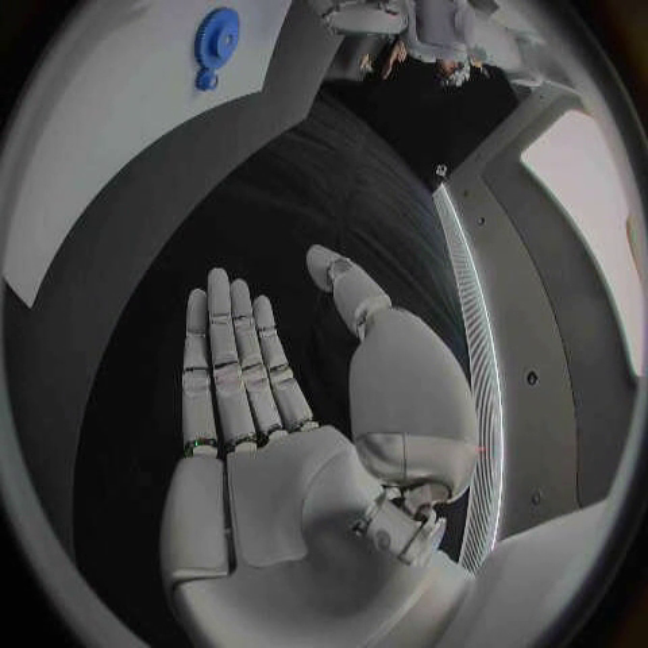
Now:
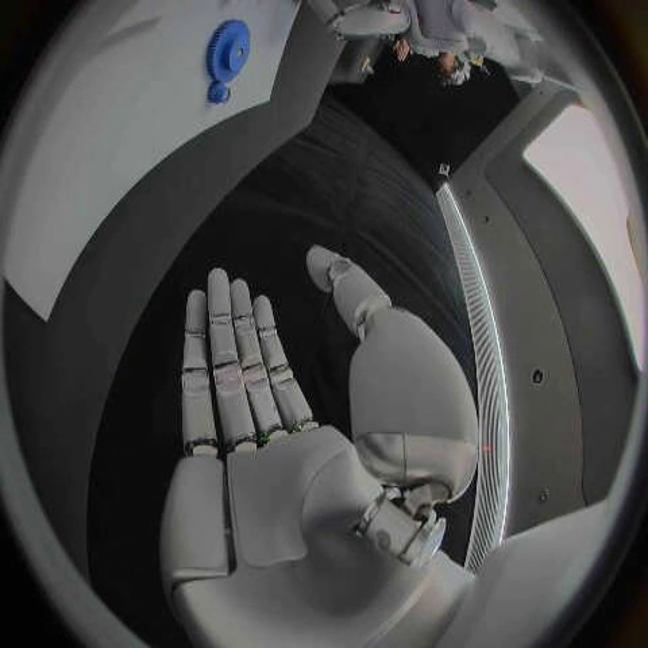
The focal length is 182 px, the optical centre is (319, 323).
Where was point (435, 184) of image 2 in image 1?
[432, 184]
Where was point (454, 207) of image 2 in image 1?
[450, 207]
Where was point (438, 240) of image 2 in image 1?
[433, 240]
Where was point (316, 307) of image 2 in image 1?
[309, 302]
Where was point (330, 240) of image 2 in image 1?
[326, 238]
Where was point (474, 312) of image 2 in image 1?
[469, 312]
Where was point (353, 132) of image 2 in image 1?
[350, 130]
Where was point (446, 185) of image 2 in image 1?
[443, 186]
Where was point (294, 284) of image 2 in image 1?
[287, 279]
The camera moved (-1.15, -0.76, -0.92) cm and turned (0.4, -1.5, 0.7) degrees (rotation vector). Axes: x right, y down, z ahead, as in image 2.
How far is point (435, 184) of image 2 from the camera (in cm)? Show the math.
Match in image 1: (432, 184)
Lens distortion: too large to triangulate
Estimated depth ≈ 249.7 cm
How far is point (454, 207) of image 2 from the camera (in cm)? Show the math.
Match in image 1: (450, 207)
Lens distortion: too large to triangulate
Estimated depth ≈ 226.3 cm
